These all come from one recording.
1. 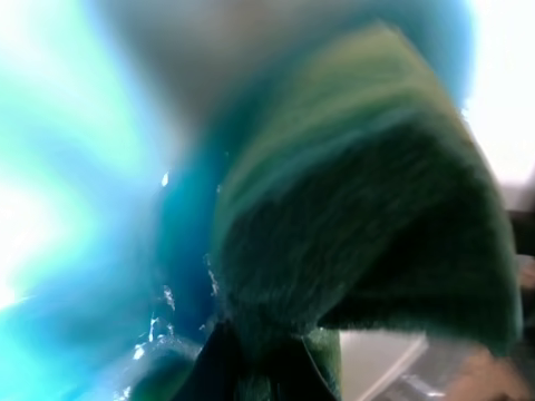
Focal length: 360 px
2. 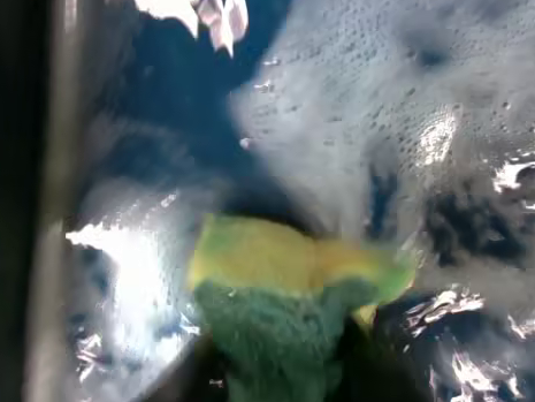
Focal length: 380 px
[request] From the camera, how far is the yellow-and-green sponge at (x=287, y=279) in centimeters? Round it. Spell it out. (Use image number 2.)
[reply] eight centimetres
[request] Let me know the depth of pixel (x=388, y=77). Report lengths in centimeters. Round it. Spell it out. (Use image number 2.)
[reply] eight centimetres
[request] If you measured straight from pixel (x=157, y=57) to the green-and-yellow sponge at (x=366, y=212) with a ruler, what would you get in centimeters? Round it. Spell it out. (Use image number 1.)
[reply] six centimetres
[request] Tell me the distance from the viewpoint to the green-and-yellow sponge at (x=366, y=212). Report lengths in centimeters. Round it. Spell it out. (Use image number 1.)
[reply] ten centimetres
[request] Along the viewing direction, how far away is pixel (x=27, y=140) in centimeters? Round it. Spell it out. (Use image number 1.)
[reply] six centimetres
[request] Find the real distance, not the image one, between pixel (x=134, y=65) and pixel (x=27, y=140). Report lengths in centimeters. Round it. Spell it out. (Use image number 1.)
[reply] two centimetres
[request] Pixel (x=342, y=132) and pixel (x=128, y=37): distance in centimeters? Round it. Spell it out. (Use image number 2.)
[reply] five centimetres
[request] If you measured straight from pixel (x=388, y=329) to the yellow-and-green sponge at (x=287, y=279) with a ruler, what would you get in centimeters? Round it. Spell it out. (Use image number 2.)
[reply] four centimetres
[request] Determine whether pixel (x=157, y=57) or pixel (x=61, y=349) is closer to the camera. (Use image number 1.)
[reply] pixel (x=157, y=57)
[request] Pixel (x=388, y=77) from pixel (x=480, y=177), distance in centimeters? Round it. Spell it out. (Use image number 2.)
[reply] three centimetres
